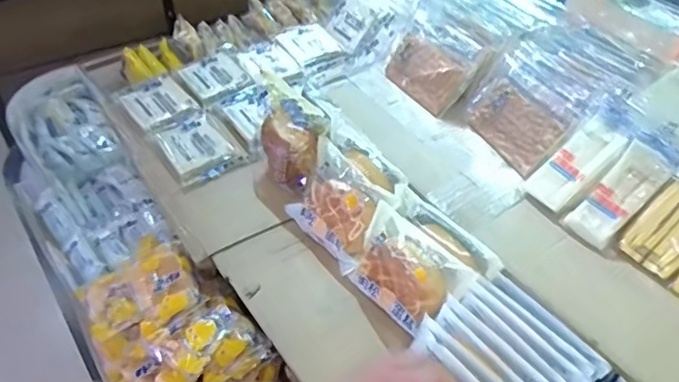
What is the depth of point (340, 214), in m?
0.683
